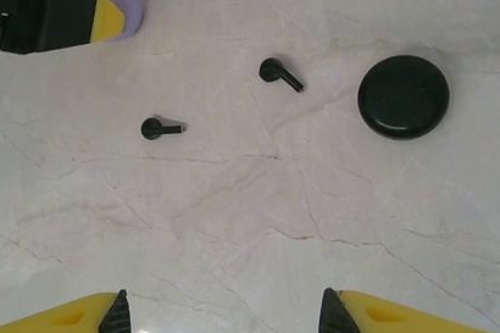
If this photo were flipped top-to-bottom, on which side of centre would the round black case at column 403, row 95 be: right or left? right
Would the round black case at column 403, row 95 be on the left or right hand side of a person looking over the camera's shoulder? right
